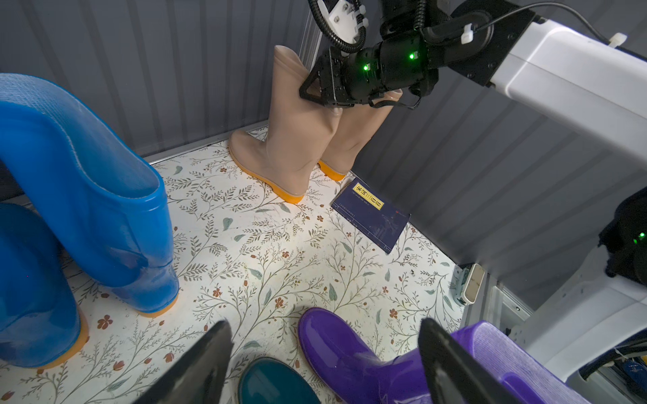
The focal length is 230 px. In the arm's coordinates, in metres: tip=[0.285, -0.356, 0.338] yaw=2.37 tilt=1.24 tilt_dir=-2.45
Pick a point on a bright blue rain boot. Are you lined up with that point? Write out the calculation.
Bright blue rain boot: pixel (95, 191)
Spot straight below the gripper: (250, 398)
Offset right in the image ≈ -0.145 m
Offset up in the image ≈ 0.080 m
Image right, in the arm's axes = (cos(yaw), sin(yaw)) = (cos(2.37), sin(2.37)) = (-0.717, 0.697)
Image up, in the arm's axes = (-sin(yaw), cos(yaw)) = (-0.697, -0.717)
Move = offset right × image right + offset up × image up = -0.145 × (-0.717, 0.697) + 0.080 × (-0.697, -0.717) = (0.048, -0.158) m
New position = tip + move = (0.285, -0.356) + (0.048, -0.158) = (0.333, -0.514) m
Length of the move = √(0.048² + (-0.158)²) = 0.165 m
Lined up (within 0.02 m)? 0.165 ≥ 0.02, so no
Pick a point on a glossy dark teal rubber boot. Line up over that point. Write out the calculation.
Glossy dark teal rubber boot: pixel (270, 383)
Spot straight below the gripper: (250, 398)
Offset right in the image ≈ 0.019 m
Offset up in the image ≈ 0.012 m
Image right, in the arm's axes = (cos(yaw), sin(yaw)) = (cos(2.37), sin(2.37)) = (-0.717, 0.697)
Image up, in the arm's axes = (-sin(yaw), cos(yaw)) = (-0.697, -0.717)
Move = offset right × image right + offset up × image up = 0.019 × (-0.717, 0.697) + 0.012 × (-0.697, -0.717) = (-0.022, 0.005) m
New position = tip + move = (0.285, -0.356) + (-0.022, 0.005) = (0.263, -0.351) m
Length of the move = √((-0.022)² + 0.005²) = 0.023 m
Lined up before moving (within 0.02 m)? 0.023 ≥ 0.02, so no
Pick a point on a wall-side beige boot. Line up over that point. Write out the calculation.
Wall-side beige boot: pixel (279, 160)
Spot straight below the gripper: (250, 398)
Offset right in the image ≈ -0.027 m, ignoring height (the point only appears right of the landing spot because of the viewpoint)
Offset up in the image ≈ 0.359 m
Image right, in the arm's axes = (cos(yaw), sin(yaw)) = (cos(2.37), sin(2.37)) = (-0.717, 0.697)
Image up, in the arm's axes = (-sin(yaw), cos(yaw)) = (-0.697, -0.717)
Move = offset right × image right + offset up × image up = -0.027 × (-0.717, 0.697) + 0.359 × (-0.697, -0.717) = (-0.231, -0.276) m
New position = tip + move = (0.285, -0.356) + (-0.231, -0.276) = (0.054, -0.632) m
Length of the move = √((-0.231)² + (-0.276)²) = 0.360 m
Lined up before moving (within 0.02 m)? 0.360 ≥ 0.02, so no
